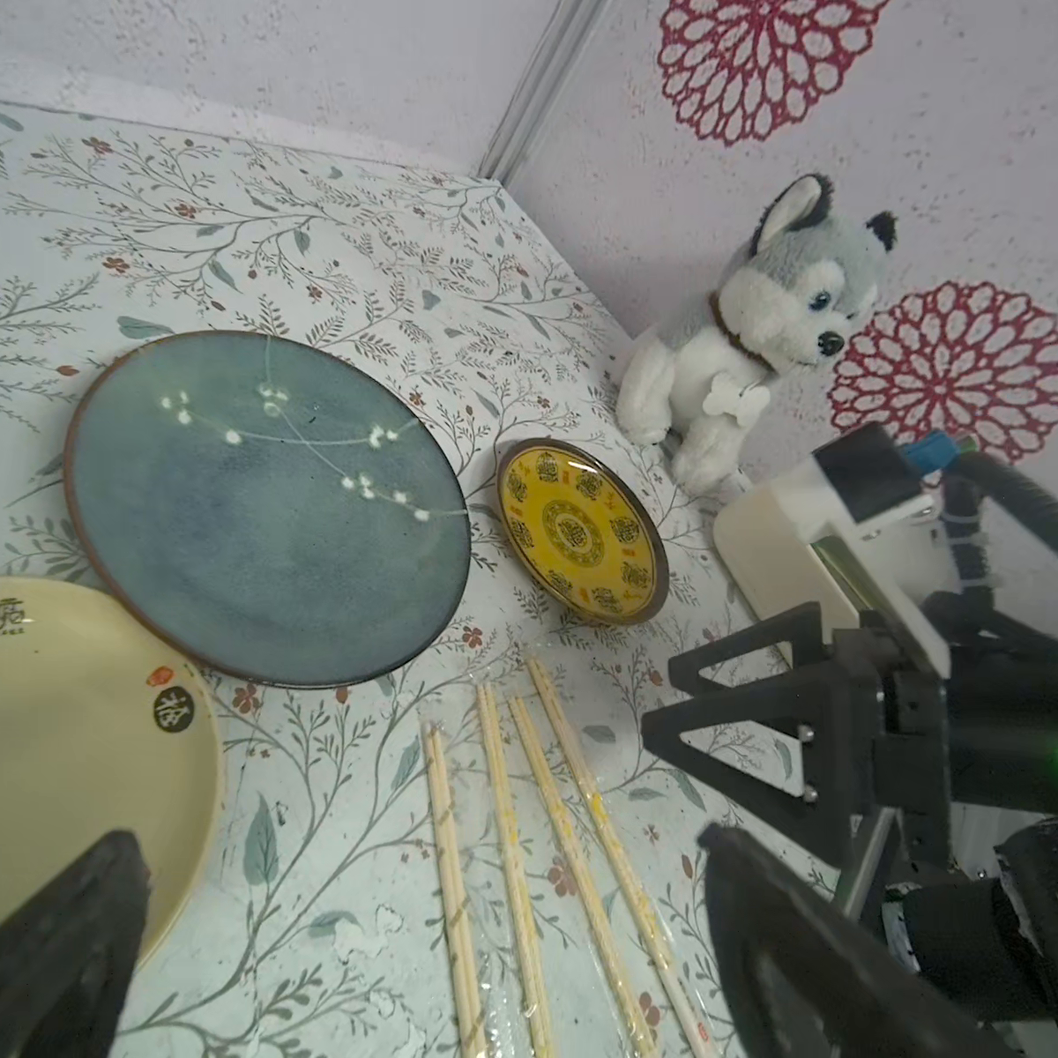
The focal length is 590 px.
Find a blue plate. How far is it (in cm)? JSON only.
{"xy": [261, 490], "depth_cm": 31.4}
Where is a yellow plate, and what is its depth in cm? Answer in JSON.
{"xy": [578, 523], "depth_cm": 45.3}
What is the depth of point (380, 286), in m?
0.498
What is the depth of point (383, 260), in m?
0.521
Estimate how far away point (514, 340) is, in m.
0.570
